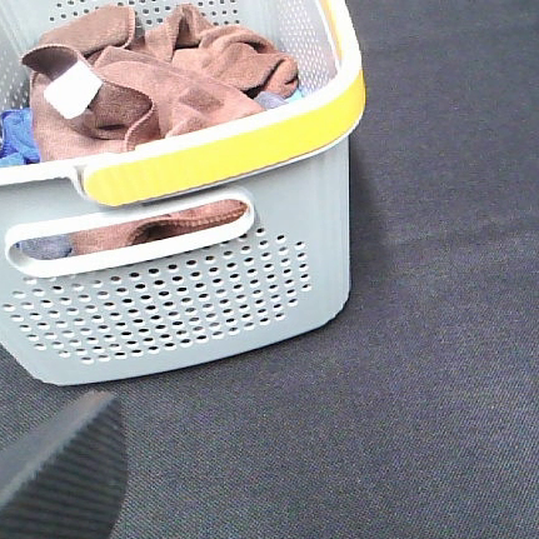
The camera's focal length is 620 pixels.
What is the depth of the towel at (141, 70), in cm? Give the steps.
Real size ~ 20.4 cm
Endpoints: (30, 103), (261, 36)
Apparent size = sqrt((261 - 30)**2 + (103 - 36)**2) = 241 px
Depth = focal length * real size / apparent size = 620 * 20.4 / 241 = 52.5 cm
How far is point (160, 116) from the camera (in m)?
0.466
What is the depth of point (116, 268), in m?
0.332
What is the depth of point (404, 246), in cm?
48.6
